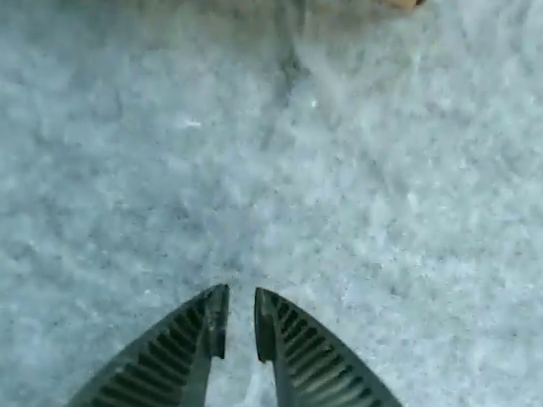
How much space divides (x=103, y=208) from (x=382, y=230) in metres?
0.082

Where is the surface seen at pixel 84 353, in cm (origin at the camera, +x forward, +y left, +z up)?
(12.0, 5.0, -4.1)

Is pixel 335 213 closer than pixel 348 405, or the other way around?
pixel 348 405

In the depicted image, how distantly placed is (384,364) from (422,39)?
10.3 centimetres

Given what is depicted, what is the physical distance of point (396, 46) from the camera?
14.4 centimetres

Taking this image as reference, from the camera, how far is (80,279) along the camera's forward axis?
0.122m

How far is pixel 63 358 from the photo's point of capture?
12.0cm

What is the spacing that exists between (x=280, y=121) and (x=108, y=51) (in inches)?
2.10

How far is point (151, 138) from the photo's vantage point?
0.427 ft

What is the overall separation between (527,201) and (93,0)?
14.7 centimetres

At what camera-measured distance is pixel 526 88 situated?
0.488 feet

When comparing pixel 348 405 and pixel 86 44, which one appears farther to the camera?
pixel 86 44

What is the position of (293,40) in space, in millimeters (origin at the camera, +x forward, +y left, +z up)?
(140, -7, 50)

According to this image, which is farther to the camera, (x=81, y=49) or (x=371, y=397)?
(x=81, y=49)

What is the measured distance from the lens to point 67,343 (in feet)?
0.394

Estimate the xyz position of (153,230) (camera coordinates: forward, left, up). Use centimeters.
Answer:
(12.7, 3.3, -0.8)

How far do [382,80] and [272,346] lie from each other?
88 mm

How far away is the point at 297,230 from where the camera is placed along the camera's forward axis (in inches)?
5.22

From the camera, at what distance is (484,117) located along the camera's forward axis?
0.145 meters

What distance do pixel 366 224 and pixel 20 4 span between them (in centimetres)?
11.9

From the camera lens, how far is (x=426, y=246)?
5.44 inches

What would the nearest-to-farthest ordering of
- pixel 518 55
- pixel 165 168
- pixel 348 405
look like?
pixel 348 405 < pixel 165 168 < pixel 518 55

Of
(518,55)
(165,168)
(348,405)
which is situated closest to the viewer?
(348,405)
